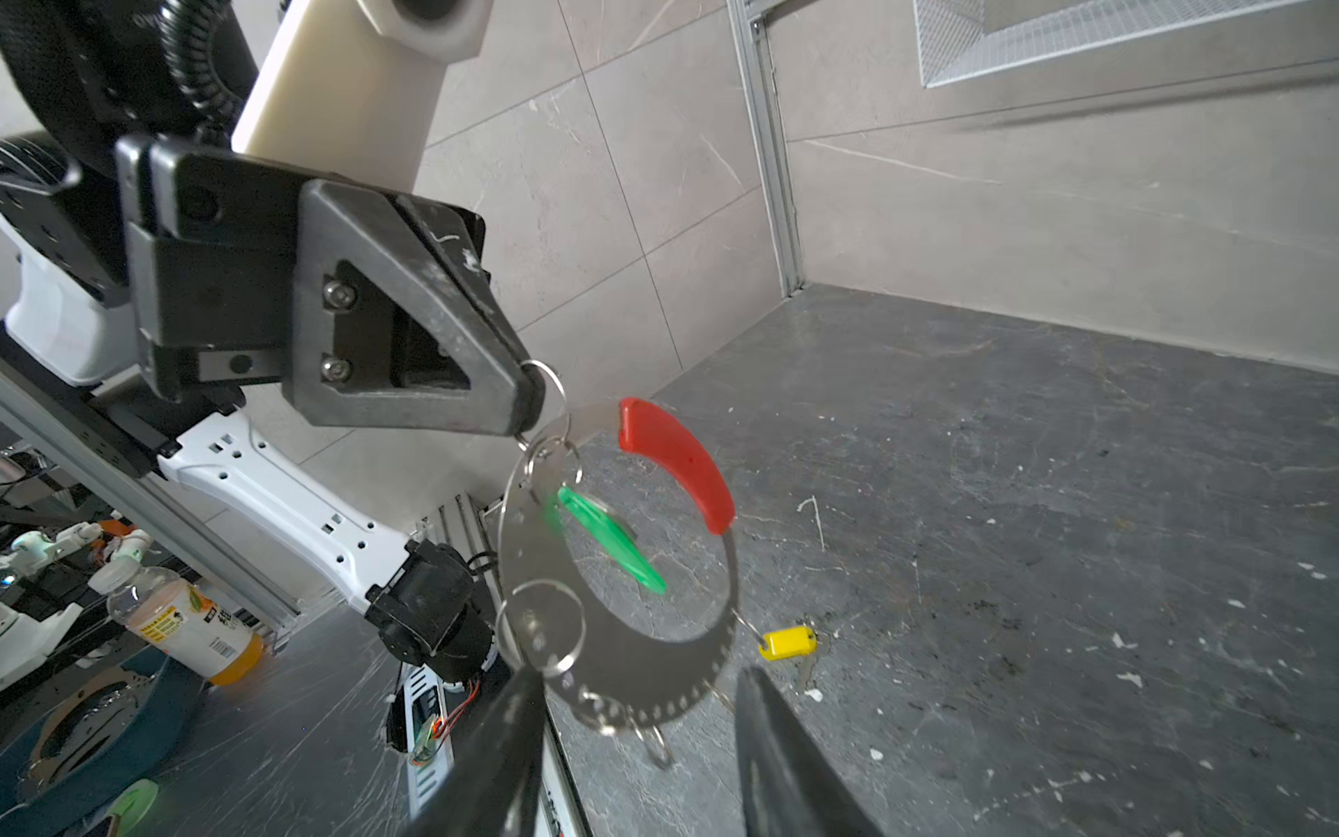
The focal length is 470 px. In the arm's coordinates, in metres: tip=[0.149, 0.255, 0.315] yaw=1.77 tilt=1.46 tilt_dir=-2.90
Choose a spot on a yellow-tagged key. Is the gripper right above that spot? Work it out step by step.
Yellow-tagged key: at (788, 643)
Spot straight below the gripper: (651, 714)
Offset right in the picture ≈ 0.032 m
Offset up in the picture ≈ 0.182 m
Picture right, in the arm's axes = (cos(yaw), sin(yaw)) = (cos(1.77), sin(1.77)) = (-0.198, 0.980)
Picture up, in the arm's axes = (-sin(yaw), cos(yaw)) = (-0.980, -0.198)
Move = offset right × picture right + offset up × picture up = 0.032 × (-0.198, 0.980) + 0.182 × (-0.980, -0.198) = (-0.185, -0.005) m
New position = tip + move = (0.149, 0.255) + (-0.185, -0.005) = (-0.036, 0.250) m
Distance to move = √((-0.185)² + (-0.005)²) = 0.185 m
Lined up (within 0.02 m)? 0.185 ≥ 0.02, so no
